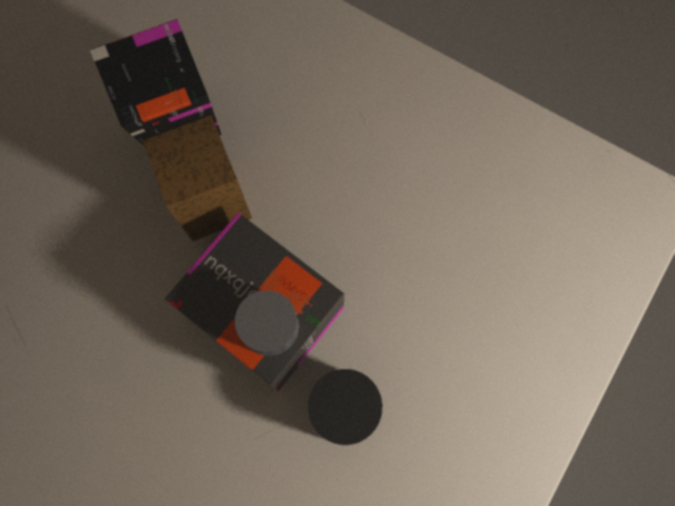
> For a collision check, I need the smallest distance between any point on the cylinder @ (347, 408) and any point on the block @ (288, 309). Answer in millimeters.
about 20 millimeters
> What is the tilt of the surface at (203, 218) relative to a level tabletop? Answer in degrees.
about 90 degrees
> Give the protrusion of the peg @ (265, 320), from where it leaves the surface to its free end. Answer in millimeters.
about 24 millimeters
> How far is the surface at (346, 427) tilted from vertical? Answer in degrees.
about 90 degrees
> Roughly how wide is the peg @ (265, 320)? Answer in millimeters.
about 36 millimeters
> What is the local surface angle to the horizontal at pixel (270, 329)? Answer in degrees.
about 0 degrees
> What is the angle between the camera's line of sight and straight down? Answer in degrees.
about 15 degrees
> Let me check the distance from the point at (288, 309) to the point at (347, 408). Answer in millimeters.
about 75 millimeters
